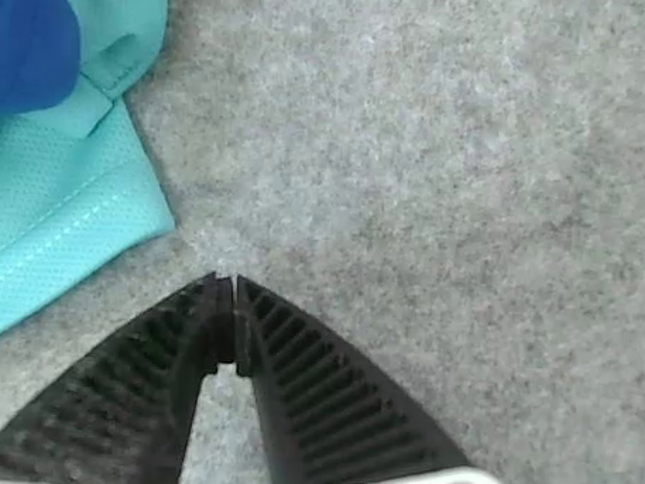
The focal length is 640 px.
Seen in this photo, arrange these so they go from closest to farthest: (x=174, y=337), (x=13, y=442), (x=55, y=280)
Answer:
(x=13, y=442), (x=174, y=337), (x=55, y=280)

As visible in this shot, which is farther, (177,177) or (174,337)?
(177,177)

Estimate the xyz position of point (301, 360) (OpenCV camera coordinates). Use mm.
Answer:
(-4, 20, 107)

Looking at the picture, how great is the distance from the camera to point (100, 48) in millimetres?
156

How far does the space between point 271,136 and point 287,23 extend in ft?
0.102

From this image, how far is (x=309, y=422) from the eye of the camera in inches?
3.76

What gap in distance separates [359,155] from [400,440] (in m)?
0.094

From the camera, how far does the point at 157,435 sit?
0.090m

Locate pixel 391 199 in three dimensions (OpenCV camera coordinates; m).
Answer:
(0.018, -0.011, 0.173)

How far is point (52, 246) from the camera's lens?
0.156 metres

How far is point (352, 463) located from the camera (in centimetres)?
8.9

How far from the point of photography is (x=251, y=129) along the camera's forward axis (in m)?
0.171

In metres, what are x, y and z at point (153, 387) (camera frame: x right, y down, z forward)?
(-0.026, 0.022, 0.098)

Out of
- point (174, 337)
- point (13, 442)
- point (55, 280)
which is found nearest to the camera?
point (13, 442)

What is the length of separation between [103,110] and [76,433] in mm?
94

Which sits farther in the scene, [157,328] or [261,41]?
[261,41]

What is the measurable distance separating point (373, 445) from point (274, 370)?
2.2 cm

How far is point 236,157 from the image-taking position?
17.0 cm

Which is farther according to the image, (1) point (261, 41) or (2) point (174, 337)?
(1) point (261, 41)

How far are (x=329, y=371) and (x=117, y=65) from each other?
0.100 metres

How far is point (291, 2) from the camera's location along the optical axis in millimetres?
171

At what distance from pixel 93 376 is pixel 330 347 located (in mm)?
39

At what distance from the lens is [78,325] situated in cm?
16.8
